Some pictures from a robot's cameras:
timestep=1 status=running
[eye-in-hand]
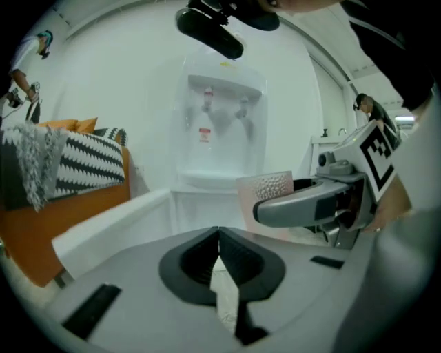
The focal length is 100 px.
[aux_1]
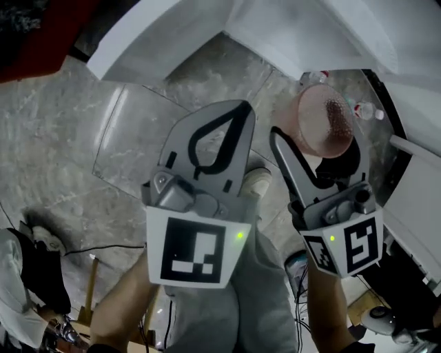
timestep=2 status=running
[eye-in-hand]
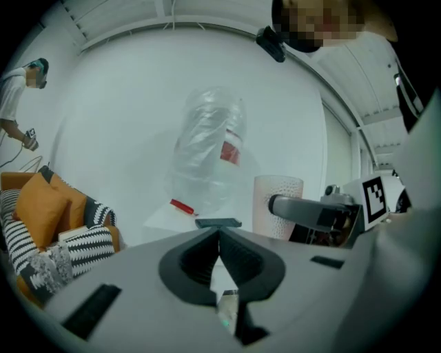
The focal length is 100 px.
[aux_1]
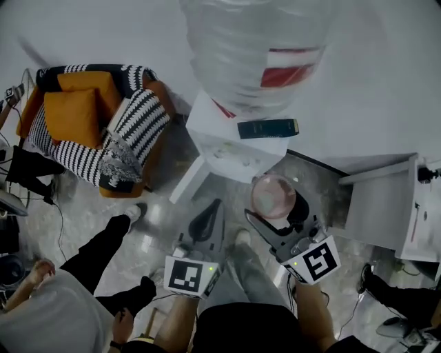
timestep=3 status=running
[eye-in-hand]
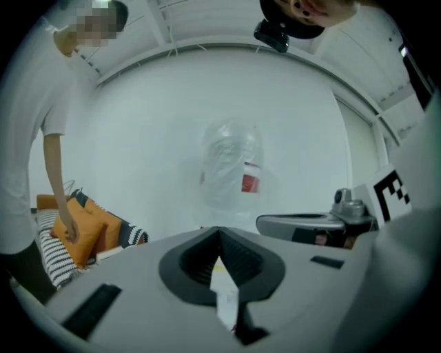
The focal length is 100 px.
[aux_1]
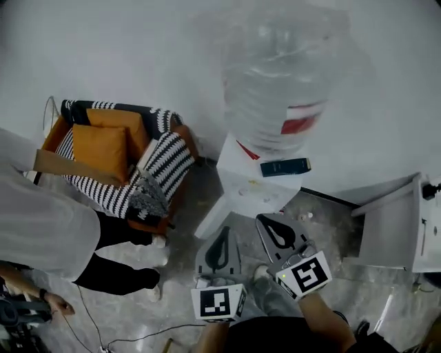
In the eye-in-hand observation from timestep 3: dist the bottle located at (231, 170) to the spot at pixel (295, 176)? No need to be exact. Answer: Roughly 447 mm in a straight line.
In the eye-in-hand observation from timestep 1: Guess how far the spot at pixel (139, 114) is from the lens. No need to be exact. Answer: I'd say 431 mm.
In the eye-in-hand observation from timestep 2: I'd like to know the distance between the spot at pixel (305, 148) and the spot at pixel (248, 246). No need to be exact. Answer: Around 799 mm.
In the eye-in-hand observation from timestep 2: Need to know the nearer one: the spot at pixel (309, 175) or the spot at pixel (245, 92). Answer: The spot at pixel (245, 92) is closer.
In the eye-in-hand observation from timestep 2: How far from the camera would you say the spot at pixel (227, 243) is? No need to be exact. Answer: 85 mm or so.
